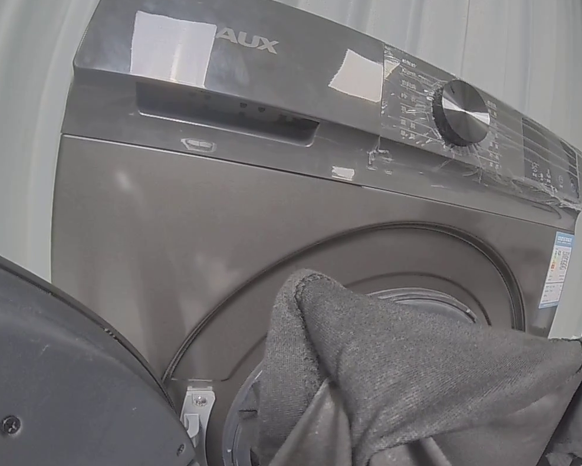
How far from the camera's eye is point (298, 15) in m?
0.20

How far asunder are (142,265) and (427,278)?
24.1cm

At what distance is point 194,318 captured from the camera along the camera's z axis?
8.65 inches

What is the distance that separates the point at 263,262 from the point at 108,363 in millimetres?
122

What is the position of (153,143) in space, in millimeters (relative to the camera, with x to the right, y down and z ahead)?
(-89, -55, 185)

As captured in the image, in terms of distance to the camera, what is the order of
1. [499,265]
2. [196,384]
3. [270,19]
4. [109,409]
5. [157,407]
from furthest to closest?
[499,265] > [196,384] > [270,19] > [157,407] > [109,409]

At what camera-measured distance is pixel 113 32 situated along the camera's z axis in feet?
0.53

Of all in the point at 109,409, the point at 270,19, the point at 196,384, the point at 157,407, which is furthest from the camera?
the point at 196,384

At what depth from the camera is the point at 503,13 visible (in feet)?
2.73

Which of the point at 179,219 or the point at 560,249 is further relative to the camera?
the point at 560,249

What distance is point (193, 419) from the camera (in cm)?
23.5

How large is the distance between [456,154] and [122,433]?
30.0 centimetres

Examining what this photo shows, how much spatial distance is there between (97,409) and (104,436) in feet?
0.05

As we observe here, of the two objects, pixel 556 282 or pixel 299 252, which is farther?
pixel 556 282

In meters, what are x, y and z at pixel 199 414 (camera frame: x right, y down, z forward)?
(-0.082, 0.153, 0.240)

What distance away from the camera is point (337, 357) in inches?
3.17

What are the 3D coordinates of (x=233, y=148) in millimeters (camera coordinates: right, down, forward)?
(-38, -54, 197)

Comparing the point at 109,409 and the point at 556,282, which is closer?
the point at 109,409

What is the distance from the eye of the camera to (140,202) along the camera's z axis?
0.631 ft

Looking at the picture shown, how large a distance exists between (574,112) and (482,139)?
1.56 m

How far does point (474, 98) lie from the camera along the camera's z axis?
0.746 feet

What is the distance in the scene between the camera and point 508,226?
280 mm

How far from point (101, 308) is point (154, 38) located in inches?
7.10
